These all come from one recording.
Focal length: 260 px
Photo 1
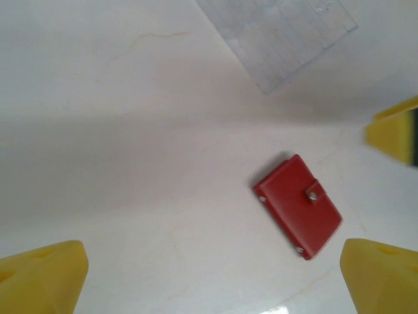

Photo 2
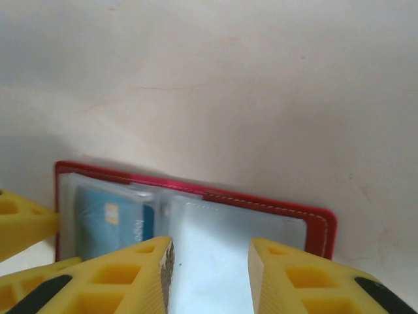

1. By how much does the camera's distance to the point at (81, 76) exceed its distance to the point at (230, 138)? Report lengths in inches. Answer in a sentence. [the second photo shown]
Behind the point at (230, 138), at a greater camera distance, sits the point at (81, 76), by 1.1 in.
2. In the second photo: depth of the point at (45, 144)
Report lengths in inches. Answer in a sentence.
The picture puts the point at (45, 144) at a depth of 6.5 in.
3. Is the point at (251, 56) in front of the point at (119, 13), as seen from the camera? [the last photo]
Yes.
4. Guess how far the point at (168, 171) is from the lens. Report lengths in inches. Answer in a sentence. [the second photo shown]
The distance from the camera to the point at (168, 171) is 5.3 in.
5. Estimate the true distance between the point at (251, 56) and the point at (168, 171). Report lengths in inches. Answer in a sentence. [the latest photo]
A straight line from the point at (251, 56) to the point at (168, 171) would be 2.7 in long.
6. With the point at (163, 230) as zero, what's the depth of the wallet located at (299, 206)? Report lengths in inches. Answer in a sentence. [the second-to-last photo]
From the viewpoint, the wallet located at (299, 206) is farther than the point at (163, 230) by approximately 1.7 in.
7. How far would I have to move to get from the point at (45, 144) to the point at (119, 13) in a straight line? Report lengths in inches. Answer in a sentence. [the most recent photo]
From the point at (45, 144) to the point at (119, 13) it is 3.7 in.
